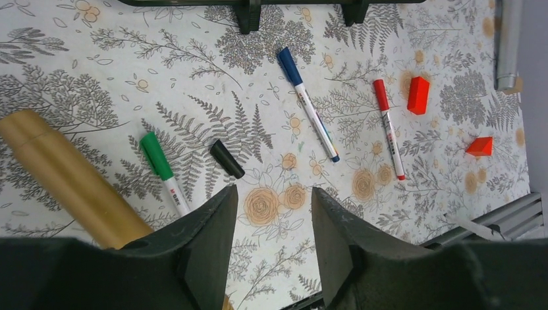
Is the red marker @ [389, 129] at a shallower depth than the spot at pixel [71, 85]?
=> no
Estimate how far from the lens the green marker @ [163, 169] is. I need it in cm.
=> 24 centimeters
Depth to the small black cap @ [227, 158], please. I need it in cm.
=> 27 centimeters
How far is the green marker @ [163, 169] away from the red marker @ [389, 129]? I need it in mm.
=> 290 millimeters
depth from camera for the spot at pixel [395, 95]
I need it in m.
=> 0.40 meters
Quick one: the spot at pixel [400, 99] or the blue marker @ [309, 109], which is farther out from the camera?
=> the spot at pixel [400, 99]
